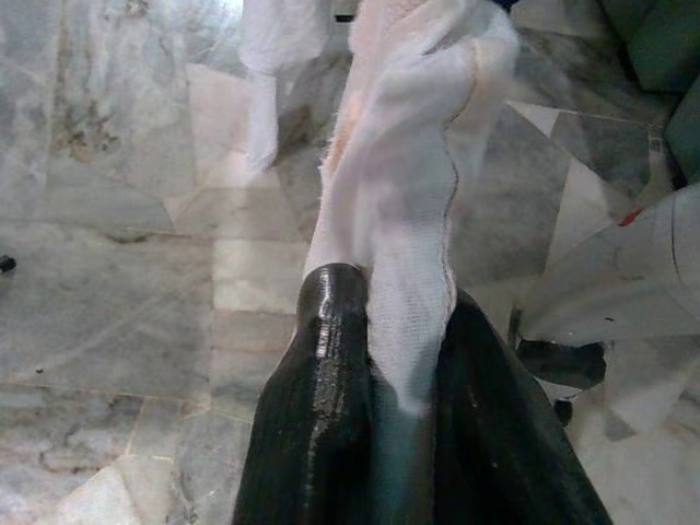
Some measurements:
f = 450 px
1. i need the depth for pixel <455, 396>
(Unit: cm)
6.2
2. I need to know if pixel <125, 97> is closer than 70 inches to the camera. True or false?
True
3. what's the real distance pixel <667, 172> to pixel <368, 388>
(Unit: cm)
116.5
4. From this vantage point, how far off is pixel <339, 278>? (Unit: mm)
77
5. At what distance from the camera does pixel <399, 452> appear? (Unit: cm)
6.3
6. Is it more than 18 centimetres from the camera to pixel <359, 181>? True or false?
False
